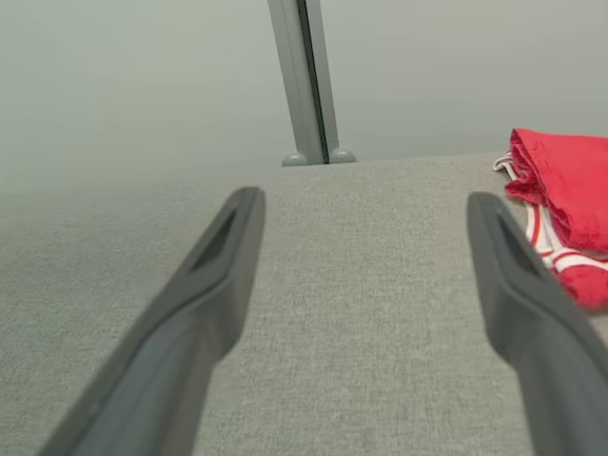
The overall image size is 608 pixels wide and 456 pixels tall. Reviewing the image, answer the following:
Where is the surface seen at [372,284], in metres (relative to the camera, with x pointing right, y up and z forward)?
(0.039, -0.032, 0.295)

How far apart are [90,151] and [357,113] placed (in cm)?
41.7

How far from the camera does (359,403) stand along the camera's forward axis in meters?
0.23

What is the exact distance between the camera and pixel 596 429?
0.06m

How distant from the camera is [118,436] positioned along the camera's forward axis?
6.4 centimetres

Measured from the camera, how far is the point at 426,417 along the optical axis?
222mm

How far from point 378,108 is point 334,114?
0.210ft

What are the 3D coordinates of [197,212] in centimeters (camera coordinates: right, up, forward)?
(-8.1, 1.3, 40.9)

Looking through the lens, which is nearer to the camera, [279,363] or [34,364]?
[279,363]

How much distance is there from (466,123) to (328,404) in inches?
21.66

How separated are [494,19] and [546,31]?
0.225 ft

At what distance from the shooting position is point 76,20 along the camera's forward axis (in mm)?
706

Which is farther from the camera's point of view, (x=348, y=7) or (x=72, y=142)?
(x=72, y=142)

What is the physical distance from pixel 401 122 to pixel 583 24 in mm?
267

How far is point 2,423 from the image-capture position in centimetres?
26.4

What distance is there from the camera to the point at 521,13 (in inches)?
23.36

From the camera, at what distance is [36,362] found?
0.29 m

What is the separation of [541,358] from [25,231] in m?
0.44

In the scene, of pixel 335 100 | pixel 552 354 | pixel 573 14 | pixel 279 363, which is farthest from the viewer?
pixel 335 100

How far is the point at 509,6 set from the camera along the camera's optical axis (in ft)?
1.95

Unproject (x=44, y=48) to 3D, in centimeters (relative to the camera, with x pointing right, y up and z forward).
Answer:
(-36.0, 25.1, 73.8)

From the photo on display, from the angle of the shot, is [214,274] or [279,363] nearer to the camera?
[214,274]

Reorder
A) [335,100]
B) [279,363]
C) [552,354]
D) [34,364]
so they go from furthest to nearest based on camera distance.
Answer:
1. [335,100]
2. [34,364]
3. [279,363]
4. [552,354]
